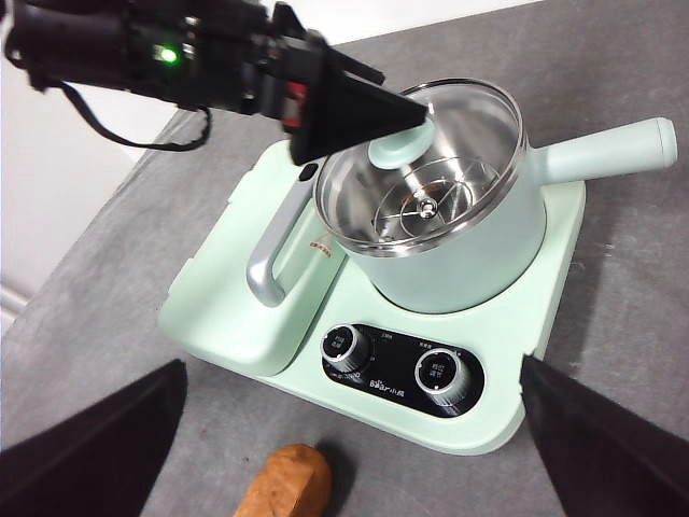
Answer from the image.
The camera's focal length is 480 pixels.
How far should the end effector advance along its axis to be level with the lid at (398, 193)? 25.7 cm
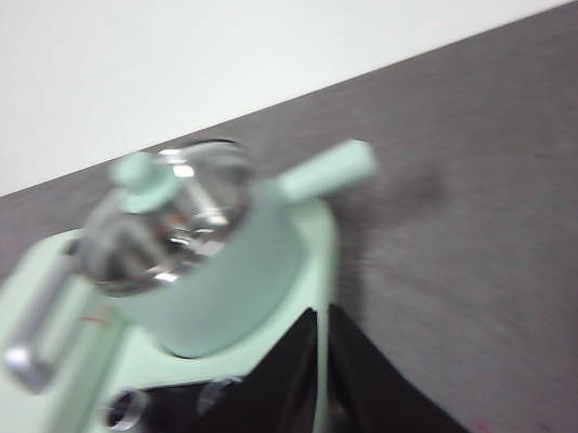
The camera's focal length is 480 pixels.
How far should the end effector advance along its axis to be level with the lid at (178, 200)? 23.4 cm
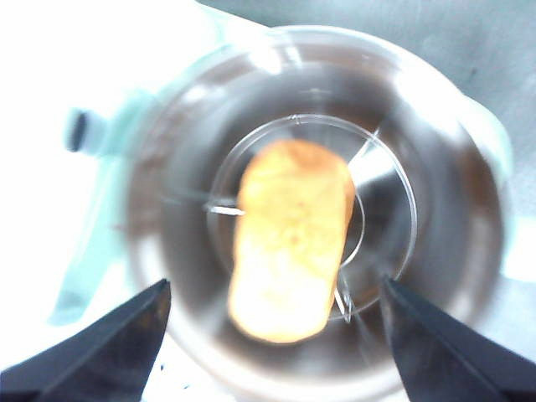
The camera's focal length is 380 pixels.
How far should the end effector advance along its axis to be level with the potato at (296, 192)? 4.8 cm
